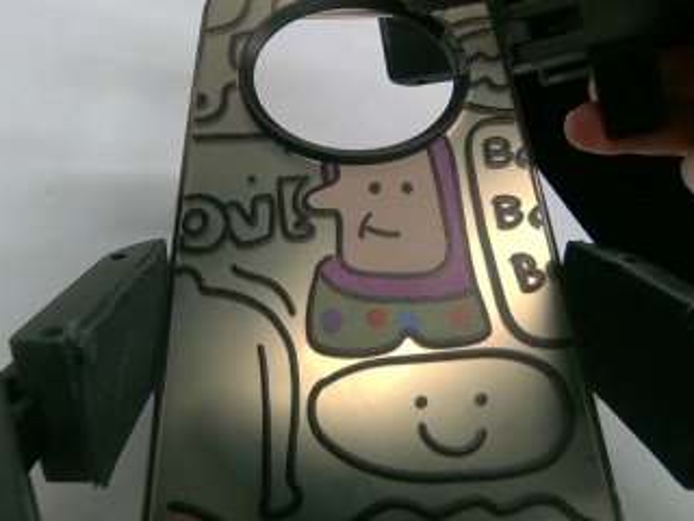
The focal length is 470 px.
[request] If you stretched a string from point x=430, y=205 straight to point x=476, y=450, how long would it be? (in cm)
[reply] Estimated: 4.6 centimeters.
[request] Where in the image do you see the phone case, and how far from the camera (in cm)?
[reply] x=376, y=324, 8.5 centimeters
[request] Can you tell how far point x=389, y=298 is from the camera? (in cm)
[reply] Maybe 8.6 centimeters.
